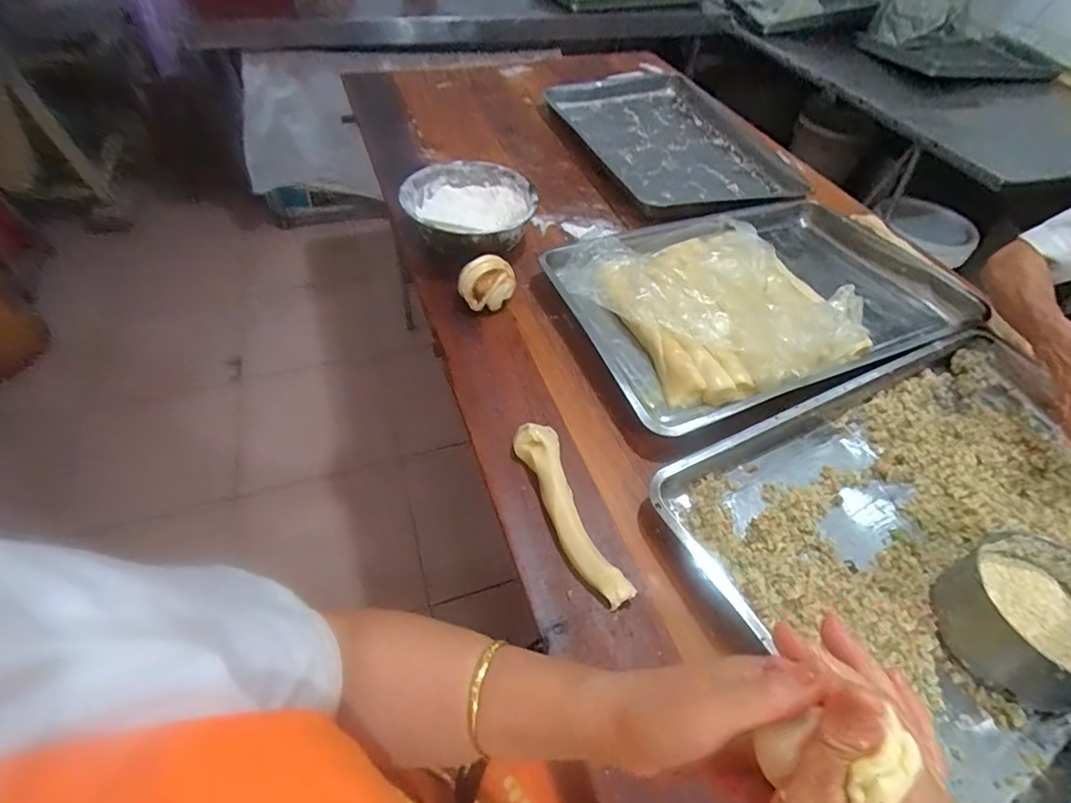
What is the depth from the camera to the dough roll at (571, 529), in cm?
56.2
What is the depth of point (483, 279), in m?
0.757
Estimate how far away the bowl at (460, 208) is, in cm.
88.6
